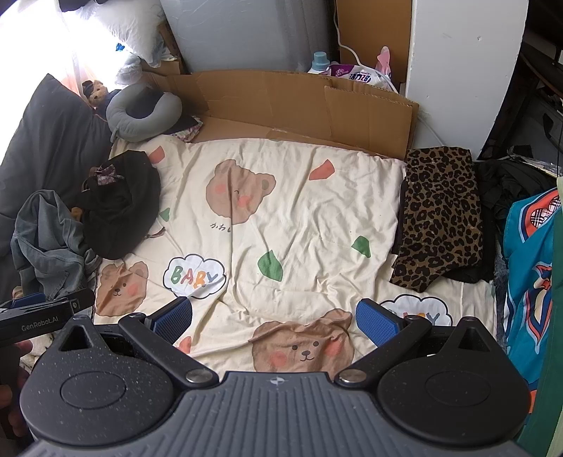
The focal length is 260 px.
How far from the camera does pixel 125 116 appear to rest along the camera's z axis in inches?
29.41

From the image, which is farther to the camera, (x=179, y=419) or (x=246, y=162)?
(x=246, y=162)

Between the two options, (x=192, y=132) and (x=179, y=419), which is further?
(x=192, y=132)

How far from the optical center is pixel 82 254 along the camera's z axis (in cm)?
65.3

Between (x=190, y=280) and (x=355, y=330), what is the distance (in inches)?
15.65

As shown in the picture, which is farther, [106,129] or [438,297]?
[106,129]

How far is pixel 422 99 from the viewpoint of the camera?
0.490m

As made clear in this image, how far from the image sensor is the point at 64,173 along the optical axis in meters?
0.680

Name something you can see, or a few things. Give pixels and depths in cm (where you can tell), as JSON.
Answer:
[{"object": "teal patterned fabric", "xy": [527, 264]}, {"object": "blue-capped bottle", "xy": [320, 62], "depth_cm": 64.1}, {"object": "printed packet", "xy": [355, 73], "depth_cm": 58.2}, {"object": "folded leopard-print garment", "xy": [439, 211], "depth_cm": 49.1}]

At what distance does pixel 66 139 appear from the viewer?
0.652 metres

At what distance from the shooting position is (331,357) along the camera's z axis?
1.556 ft

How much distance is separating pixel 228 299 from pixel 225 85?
686 mm

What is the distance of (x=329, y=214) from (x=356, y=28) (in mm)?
655

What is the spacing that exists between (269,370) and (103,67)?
1.223 meters

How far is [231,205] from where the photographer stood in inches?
27.24

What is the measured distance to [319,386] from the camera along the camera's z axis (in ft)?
0.179

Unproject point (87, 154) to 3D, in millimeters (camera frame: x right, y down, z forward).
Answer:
(-692, -306, 733)

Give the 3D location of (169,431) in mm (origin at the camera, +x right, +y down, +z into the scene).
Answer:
(-21, 37, 37)
